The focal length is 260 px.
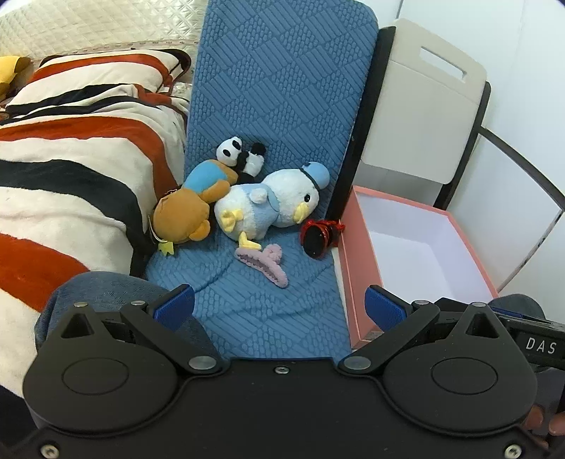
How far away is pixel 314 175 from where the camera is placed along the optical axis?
1.906ft

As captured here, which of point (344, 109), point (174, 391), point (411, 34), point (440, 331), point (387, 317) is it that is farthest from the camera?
point (344, 109)

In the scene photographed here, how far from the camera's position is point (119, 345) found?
6.0cm

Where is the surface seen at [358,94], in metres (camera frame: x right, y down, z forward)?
(0.181, -0.319, 0.542)

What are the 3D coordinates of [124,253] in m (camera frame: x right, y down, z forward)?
(-0.259, 0.038, 0.377)

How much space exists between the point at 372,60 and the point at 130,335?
64.5 cm

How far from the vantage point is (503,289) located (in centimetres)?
48.7

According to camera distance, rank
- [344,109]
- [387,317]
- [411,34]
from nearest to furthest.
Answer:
[387,317] < [411,34] < [344,109]

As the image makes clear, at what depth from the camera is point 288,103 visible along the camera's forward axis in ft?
1.882

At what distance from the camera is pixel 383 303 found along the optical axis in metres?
0.116

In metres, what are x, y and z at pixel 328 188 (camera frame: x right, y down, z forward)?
(0.110, -0.099, 0.610)

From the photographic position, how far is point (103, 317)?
79 mm

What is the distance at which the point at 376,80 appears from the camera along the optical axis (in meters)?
0.495

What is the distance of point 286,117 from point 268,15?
0.865 ft

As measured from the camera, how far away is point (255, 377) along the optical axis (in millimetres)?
57

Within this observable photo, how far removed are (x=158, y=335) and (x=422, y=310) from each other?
0.092 meters

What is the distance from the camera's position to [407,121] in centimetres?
53.8

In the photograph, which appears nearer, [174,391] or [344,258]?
[174,391]

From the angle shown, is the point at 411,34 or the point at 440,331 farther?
the point at 411,34

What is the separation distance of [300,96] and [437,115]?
13.37 inches

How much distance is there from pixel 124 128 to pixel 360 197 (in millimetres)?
595

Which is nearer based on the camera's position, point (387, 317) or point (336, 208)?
point (387, 317)

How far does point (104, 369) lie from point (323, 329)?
42.1 centimetres
